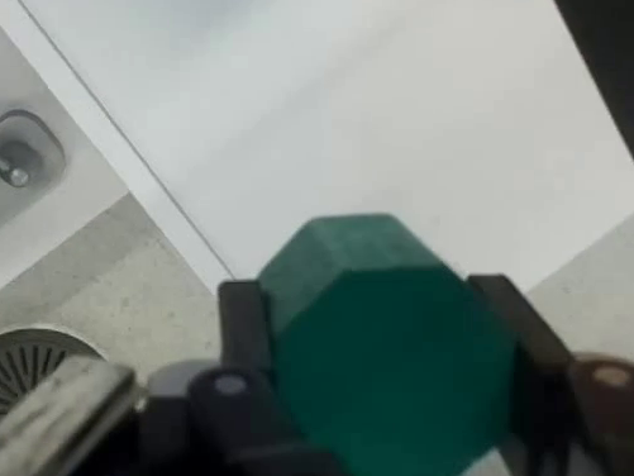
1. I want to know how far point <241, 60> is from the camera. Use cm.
27.7 centimetres.
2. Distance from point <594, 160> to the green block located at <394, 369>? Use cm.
19.0 centimetres.
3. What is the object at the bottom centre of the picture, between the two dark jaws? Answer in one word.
Block
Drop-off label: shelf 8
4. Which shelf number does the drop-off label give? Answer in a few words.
Shelf 8
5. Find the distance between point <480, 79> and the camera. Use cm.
29.9 centimetres.
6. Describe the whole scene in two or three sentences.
A close-up view shows a green, many-sided block between the dark jaws of a gripper. Behind it is a large, smooth white surface, with speckled grey areas beside it. On the left are a round, slotted dark item and a recess with a small shiny knob.
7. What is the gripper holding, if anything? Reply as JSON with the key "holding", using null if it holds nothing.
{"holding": "green block"}
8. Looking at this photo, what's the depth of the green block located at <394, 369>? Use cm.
15.0 centimetres.
